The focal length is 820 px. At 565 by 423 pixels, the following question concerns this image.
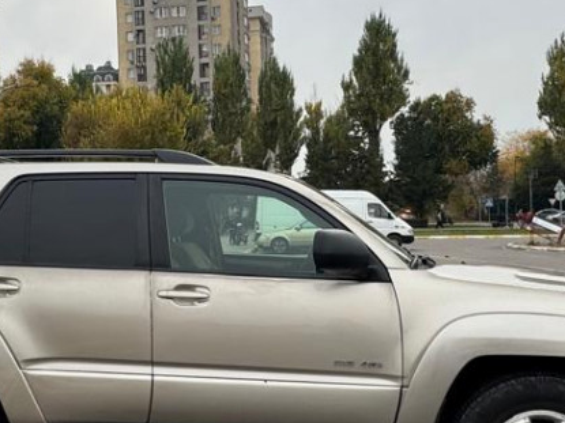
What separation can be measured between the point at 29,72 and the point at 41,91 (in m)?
2.67

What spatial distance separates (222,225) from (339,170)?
63.7 meters

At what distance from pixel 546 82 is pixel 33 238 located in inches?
2684

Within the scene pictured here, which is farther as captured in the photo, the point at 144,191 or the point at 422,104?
the point at 422,104

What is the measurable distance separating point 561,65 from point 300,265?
6579 centimetres

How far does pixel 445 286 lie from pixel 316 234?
69cm

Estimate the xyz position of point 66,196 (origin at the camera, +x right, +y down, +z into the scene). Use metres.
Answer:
(-1.16, -0.08, 4.31)

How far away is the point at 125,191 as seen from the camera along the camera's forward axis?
430 cm

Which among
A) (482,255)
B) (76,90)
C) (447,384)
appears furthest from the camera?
(76,90)

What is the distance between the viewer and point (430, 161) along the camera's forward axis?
72.2 meters

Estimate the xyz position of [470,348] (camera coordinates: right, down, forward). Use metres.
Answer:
(0.87, 0.64, 3.90)

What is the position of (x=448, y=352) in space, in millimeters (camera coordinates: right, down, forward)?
(766, 662, 3899)

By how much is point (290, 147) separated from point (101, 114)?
31.4 metres

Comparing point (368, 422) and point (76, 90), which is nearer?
point (368, 422)

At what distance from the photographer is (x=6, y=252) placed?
422 cm

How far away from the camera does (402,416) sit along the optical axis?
392cm

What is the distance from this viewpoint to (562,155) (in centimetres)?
7887

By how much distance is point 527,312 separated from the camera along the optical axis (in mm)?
3954

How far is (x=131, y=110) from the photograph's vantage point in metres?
36.2

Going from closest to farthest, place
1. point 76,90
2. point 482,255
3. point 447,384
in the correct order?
point 447,384 < point 482,255 < point 76,90

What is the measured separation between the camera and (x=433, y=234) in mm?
52725

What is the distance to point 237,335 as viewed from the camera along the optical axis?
395cm
